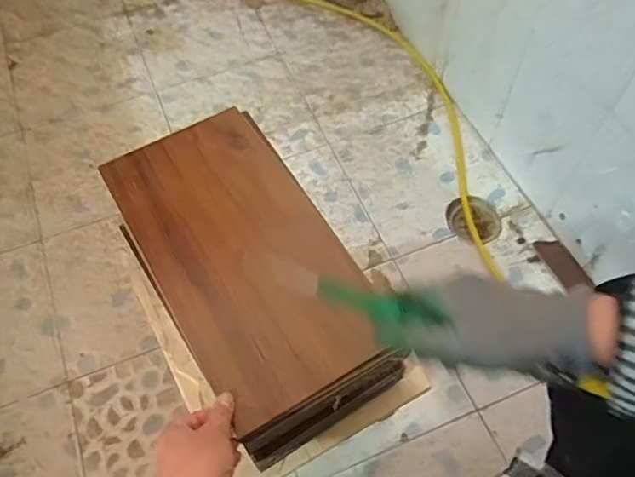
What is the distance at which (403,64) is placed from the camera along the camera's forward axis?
1.37 m

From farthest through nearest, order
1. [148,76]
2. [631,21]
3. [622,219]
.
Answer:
1. [148,76]
2. [622,219]
3. [631,21]

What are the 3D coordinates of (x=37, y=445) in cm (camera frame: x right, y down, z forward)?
(-45.5, 33.6, 91.2)

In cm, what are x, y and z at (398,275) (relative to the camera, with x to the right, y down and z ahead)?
(15.5, 7.1, 107.4)

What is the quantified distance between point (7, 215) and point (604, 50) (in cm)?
115.9

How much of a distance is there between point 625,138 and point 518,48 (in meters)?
0.27

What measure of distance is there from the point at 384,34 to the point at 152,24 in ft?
2.03

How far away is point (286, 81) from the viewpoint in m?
1.37

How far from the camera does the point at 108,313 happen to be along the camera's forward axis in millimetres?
1034

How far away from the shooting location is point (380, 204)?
116.0cm

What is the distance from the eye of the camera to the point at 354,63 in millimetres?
1391

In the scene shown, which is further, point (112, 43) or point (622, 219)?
point (112, 43)

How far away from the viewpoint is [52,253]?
1125mm

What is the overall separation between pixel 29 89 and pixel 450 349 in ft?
4.36

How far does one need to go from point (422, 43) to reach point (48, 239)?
95.8cm

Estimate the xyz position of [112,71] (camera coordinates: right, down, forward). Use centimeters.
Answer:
(-50.8, -41.3, 139.7)

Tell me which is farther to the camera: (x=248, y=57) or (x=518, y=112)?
(x=248, y=57)

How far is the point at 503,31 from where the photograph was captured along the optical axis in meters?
1.06

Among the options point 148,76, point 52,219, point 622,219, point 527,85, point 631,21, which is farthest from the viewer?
point 148,76

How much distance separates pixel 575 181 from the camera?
3.376ft

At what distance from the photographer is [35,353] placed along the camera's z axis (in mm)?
1009

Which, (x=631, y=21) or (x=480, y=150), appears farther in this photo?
(x=480, y=150)

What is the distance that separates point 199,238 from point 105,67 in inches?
37.88
